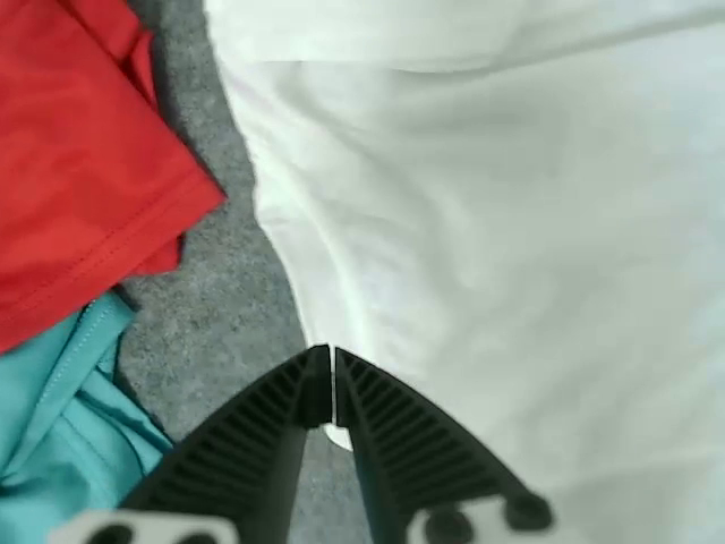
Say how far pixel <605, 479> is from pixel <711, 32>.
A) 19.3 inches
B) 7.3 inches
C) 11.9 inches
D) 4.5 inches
B) 7.3 inches
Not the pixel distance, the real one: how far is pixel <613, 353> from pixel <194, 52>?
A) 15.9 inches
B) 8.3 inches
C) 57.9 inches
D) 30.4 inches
B) 8.3 inches
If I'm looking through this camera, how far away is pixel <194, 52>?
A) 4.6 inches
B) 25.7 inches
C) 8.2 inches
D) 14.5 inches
C) 8.2 inches
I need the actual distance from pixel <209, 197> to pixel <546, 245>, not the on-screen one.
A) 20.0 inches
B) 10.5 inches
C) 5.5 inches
C) 5.5 inches
